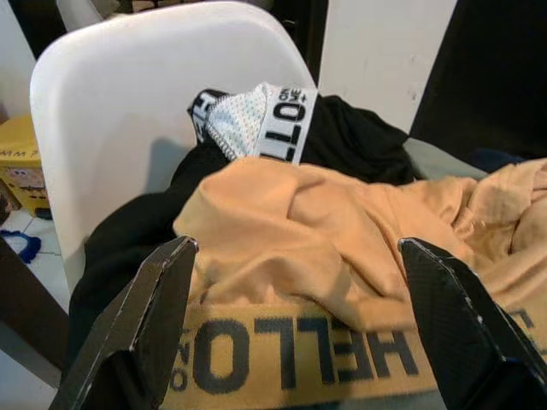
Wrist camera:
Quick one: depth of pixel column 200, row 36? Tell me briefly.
0.346 meters.

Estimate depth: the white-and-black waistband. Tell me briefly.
Depth: 0.247 meters.

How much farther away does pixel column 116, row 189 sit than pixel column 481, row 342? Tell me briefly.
0.229 meters farther.

